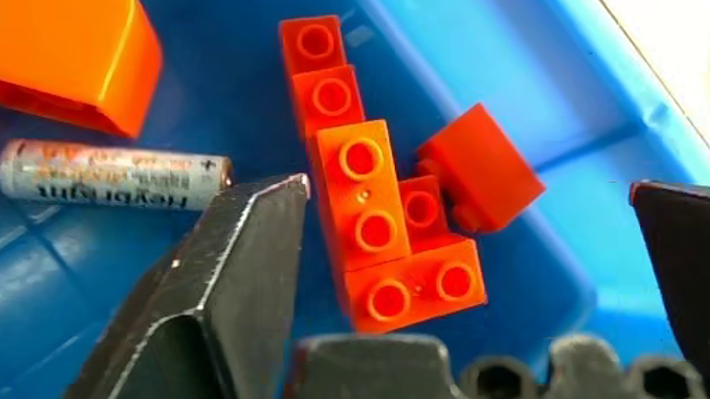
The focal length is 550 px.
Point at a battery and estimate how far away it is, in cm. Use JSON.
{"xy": [112, 176], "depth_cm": 13.6}
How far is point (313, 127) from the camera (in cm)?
13.4
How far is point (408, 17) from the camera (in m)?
0.152
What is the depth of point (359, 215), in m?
0.119
